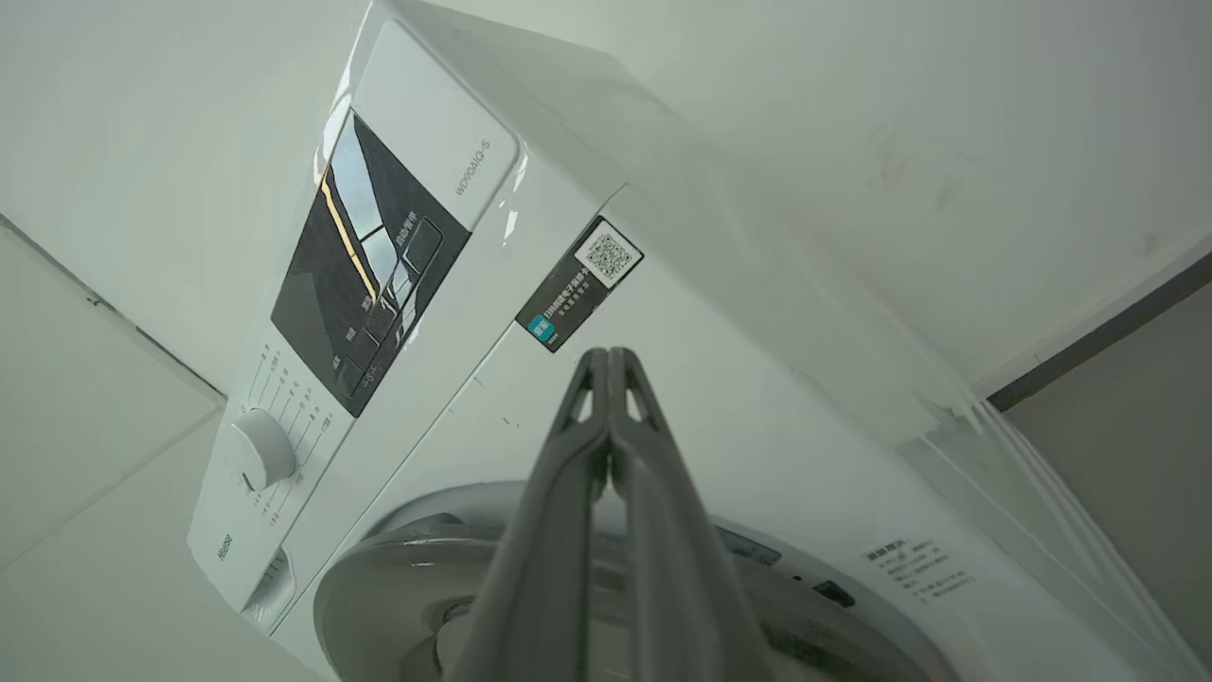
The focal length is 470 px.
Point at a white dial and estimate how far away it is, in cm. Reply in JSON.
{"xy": [260, 449], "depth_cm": 30.7}
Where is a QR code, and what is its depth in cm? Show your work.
Location: (609, 256)
Endpoints: (589, 237), (626, 273)
Apparent span = sqrt((626 - 589)^2 + (273 - 237)^2) = 52 px
Real span: about 2.1 cm
Distance = focal length * real span / apparent span = 470 * 2.1 / 52 = 19.0 cm
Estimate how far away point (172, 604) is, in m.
0.881
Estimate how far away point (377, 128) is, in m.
0.201
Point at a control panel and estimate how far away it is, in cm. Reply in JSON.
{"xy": [370, 275], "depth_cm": 23.5}
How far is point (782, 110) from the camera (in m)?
0.661
